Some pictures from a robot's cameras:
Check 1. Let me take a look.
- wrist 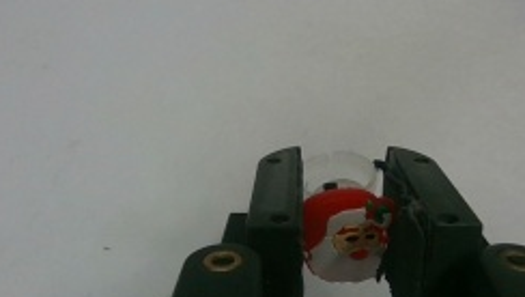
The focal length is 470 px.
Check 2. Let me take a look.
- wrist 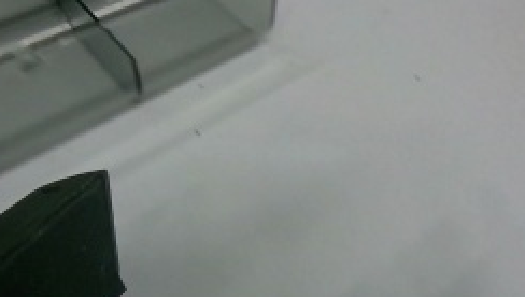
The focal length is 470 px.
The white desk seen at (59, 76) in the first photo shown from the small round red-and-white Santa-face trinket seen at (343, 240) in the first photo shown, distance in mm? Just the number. 157
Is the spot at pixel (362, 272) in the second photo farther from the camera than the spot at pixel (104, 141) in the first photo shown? no
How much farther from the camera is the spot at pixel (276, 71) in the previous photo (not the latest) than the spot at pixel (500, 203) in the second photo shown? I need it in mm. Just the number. 25
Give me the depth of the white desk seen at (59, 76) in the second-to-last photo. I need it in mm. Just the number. 198
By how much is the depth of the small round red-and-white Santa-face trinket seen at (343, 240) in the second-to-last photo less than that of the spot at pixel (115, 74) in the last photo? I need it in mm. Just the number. 101
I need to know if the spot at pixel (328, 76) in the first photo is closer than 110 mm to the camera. no
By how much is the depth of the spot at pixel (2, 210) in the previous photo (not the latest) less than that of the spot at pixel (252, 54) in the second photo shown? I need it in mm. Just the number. 32
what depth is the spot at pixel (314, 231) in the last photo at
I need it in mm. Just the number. 152
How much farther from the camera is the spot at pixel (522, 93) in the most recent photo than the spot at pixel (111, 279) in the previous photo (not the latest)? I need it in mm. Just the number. 45
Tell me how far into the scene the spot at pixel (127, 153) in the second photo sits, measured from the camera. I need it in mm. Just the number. 167
